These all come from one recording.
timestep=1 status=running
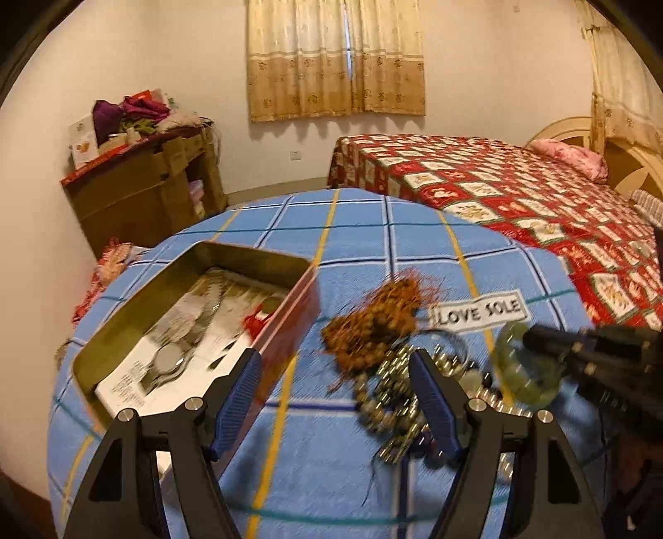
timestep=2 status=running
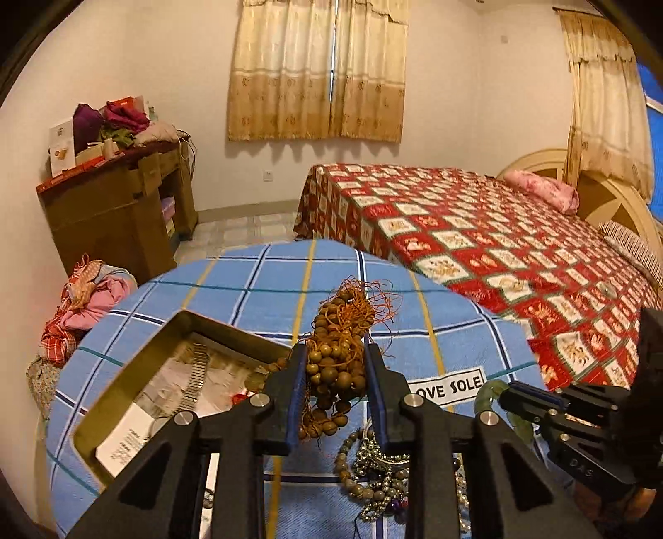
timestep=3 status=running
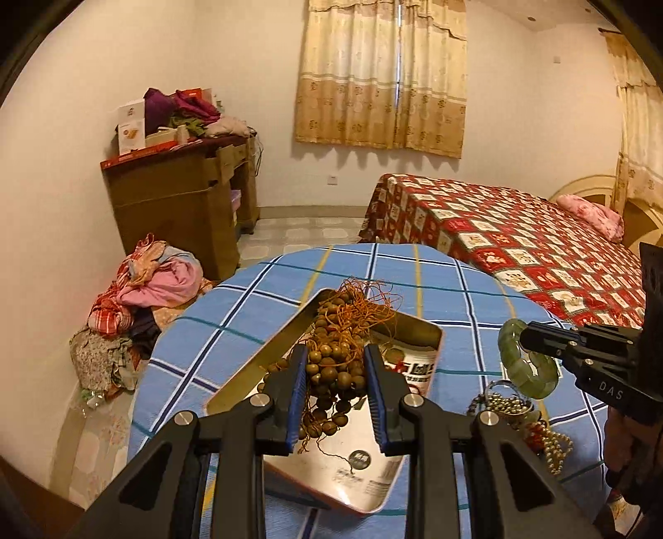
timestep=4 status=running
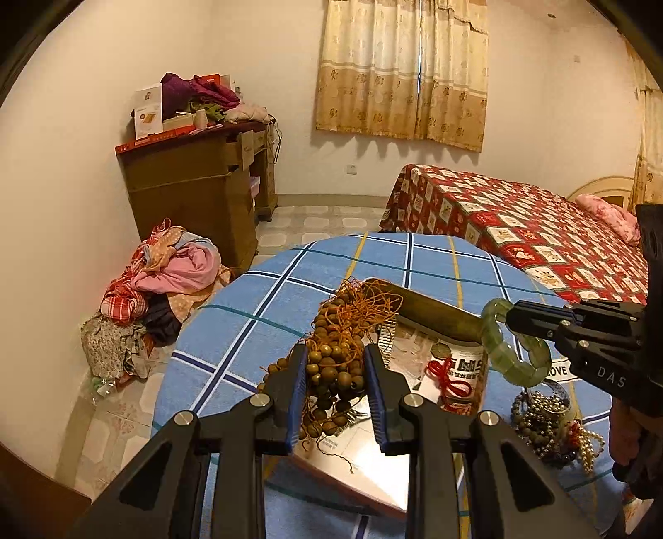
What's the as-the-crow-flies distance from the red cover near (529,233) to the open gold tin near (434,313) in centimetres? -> 56.2
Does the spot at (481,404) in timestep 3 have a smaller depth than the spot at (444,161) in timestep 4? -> Yes.
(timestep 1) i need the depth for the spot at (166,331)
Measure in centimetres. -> 20.6
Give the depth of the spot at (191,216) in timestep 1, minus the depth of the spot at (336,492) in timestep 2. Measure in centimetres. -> 104.7
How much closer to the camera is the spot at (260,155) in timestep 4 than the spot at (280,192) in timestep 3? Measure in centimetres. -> 55.4
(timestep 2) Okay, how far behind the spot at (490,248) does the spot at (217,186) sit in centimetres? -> 138.2
